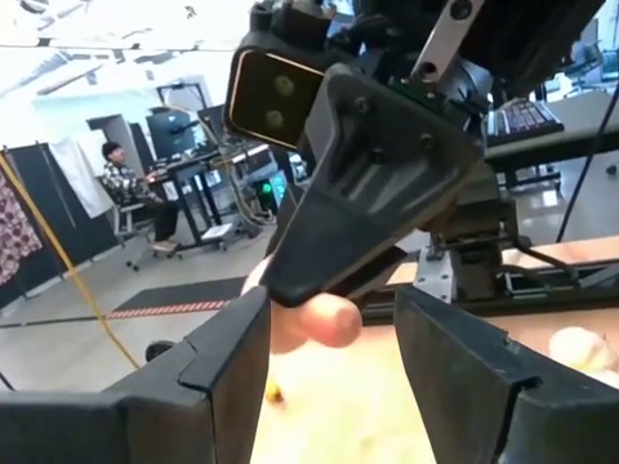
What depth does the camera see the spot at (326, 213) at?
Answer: ~13.0 cm
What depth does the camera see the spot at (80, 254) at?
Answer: ~501.6 cm
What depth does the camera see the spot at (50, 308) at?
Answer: ~404.6 cm
